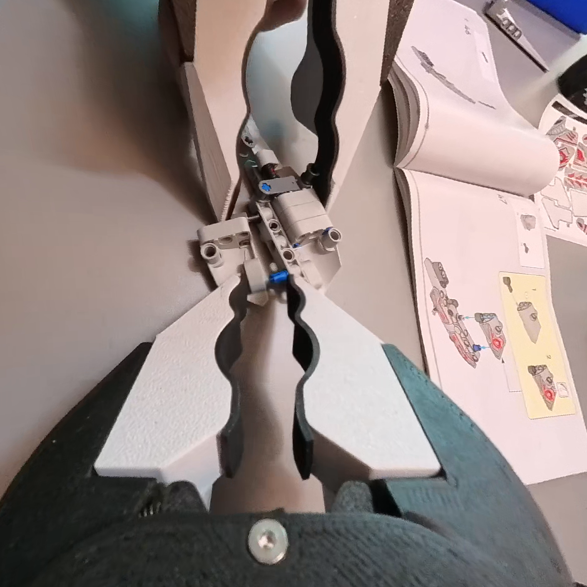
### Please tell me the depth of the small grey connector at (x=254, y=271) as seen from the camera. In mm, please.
155 millimeters.

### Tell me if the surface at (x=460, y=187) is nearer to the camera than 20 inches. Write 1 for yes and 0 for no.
1

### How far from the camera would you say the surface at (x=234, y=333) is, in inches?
4 inches.

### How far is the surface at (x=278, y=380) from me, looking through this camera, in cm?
15 centimeters.

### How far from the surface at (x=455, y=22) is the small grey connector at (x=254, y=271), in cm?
31 centimeters.

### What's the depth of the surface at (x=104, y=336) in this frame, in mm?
128 millimeters.

